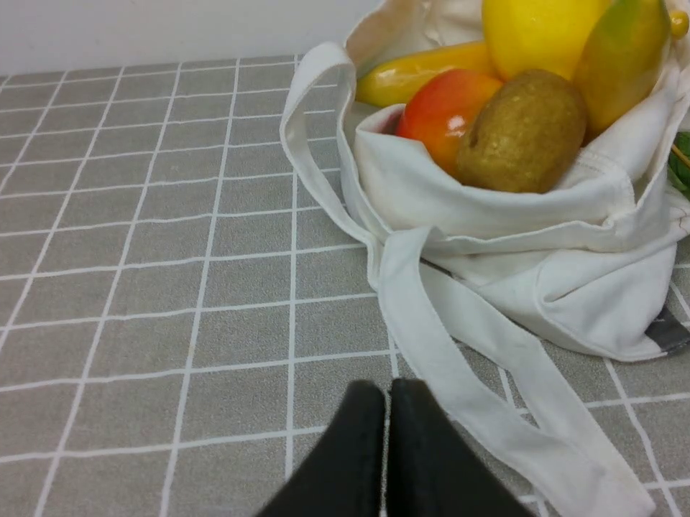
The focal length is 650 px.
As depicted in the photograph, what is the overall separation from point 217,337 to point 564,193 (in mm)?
167

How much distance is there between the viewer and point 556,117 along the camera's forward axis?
0.905 feet

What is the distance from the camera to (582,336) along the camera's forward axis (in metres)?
0.27

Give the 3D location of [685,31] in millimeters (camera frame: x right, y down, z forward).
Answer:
(153, -103, 289)

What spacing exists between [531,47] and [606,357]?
0.15m

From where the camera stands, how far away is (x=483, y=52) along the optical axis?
1.162ft

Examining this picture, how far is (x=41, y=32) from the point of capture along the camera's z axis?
51.6 centimetres

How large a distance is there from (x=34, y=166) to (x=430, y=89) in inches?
10.37

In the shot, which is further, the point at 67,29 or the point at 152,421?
the point at 67,29

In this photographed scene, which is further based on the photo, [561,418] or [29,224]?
[29,224]

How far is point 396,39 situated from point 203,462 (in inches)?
9.95

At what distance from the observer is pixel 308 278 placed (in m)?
0.33

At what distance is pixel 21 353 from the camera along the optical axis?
306mm

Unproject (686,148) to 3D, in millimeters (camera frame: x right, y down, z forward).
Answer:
(204, -66, 383)

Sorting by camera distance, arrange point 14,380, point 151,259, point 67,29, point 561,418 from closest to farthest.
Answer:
point 561,418
point 14,380
point 151,259
point 67,29

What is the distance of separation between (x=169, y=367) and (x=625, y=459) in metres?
0.19

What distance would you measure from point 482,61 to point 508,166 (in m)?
0.10

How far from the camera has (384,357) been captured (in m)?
0.29

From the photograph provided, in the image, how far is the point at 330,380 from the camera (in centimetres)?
27.9

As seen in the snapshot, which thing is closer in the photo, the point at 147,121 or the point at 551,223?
the point at 551,223

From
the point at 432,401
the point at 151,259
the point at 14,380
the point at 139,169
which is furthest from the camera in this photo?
the point at 139,169

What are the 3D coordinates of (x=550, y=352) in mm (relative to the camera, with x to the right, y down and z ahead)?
(89, 41, 279)

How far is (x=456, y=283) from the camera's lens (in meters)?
0.29
